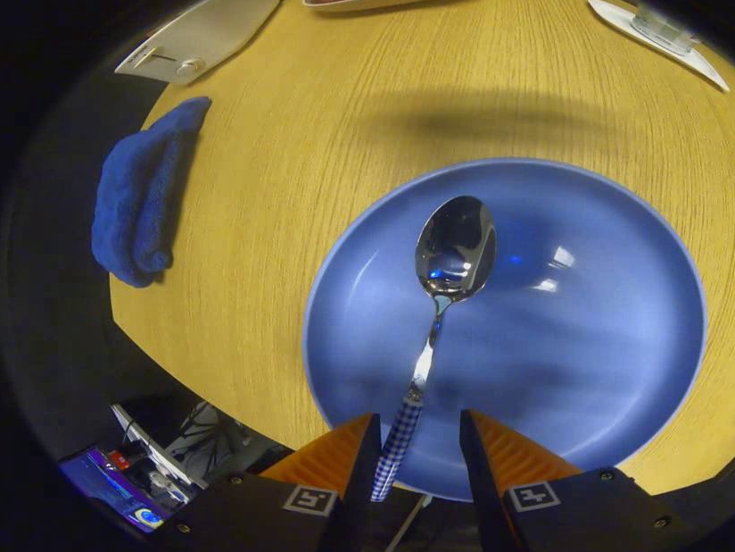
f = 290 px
Q1. Checking: how far is the blue plate at 602,344 from my camera right now?
A1. 109 mm, roughly.

Q2. For my depth test, please say which of the spoon at 443,281 and pixel 247,225 is the farther object.
A2. Pixel 247,225, I'd say.

Q3. am i right that pixel 271,355 is further from camera than pixel 336,487
A3. yes

Q4. In three-dimensional space, how far apart are the blue plate at 602,344 and the spoon at 443,281?
A4. It comes to 94 mm.

Q5. Which is closest to the camera between pixel 222,325 and pixel 268,243?
A5. Pixel 268,243 is in front.

Q6. From the camera, how far is pixel 433,378?
A6. Depth: 143 mm.

